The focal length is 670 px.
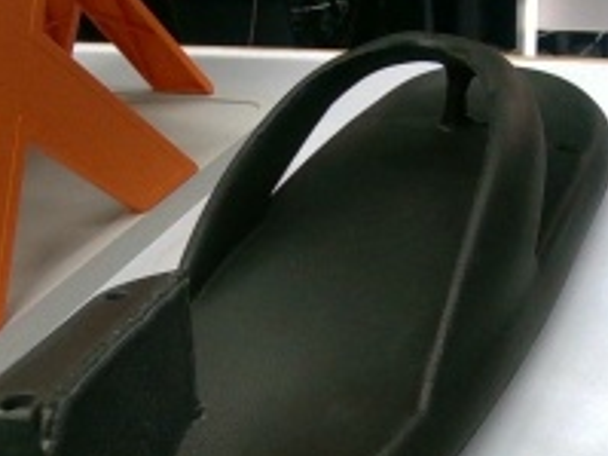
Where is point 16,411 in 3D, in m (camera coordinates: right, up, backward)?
(-0.027, -0.018, -0.066)

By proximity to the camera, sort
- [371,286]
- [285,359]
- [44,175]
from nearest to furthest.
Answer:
[285,359] < [371,286] < [44,175]

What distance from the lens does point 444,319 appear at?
0.156 meters

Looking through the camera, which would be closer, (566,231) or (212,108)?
(566,231)

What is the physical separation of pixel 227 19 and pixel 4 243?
1.244 m

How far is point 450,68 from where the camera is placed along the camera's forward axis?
0.912ft

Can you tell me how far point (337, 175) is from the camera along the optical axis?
26.1 centimetres

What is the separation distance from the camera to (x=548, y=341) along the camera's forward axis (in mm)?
189

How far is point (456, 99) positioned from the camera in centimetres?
28.3

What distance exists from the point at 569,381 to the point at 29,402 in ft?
0.489

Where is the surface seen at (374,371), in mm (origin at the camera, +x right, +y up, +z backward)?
(18, -37, -168)

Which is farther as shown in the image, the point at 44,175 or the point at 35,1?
the point at 44,175

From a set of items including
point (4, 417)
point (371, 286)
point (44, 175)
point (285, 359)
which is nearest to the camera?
point (4, 417)

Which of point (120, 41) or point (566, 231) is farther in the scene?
point (120, 41)

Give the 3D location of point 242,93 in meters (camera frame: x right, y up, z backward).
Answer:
(-0.032, 0.074, -0.384)

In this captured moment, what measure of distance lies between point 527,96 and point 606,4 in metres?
1.335

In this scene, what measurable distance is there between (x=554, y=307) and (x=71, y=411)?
16.8 centimetres

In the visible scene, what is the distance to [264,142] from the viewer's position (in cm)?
22.3

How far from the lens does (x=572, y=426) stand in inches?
6.34

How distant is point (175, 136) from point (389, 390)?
214 mm

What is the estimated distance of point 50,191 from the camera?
1.007 ft

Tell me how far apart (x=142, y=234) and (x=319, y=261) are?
0.288 ft

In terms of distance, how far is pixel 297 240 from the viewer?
0.748ft
